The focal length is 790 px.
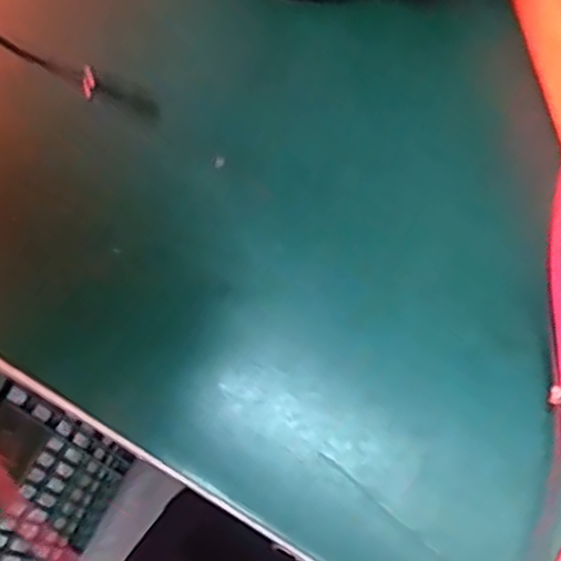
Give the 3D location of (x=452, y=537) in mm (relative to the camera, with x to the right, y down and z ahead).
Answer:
(61, 91, 265)

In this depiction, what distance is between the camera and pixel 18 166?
43.1 cm

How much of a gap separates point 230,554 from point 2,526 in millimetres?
327

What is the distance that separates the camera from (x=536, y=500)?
0.268 m

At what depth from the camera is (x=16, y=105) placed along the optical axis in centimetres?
40.9

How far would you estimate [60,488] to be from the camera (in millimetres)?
906

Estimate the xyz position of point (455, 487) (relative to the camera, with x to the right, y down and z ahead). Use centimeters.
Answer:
(6.3, 7.5, 27.3)

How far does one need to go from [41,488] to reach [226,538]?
0.370 m

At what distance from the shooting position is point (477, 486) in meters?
0.273

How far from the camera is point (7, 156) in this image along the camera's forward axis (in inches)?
16.77

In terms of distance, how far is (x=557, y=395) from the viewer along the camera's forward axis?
27.2cm

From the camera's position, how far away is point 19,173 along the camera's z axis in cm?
43.3

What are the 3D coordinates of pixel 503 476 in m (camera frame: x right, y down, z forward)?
(0.081, 0.071, 0.274)

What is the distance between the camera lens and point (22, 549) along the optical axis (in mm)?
862
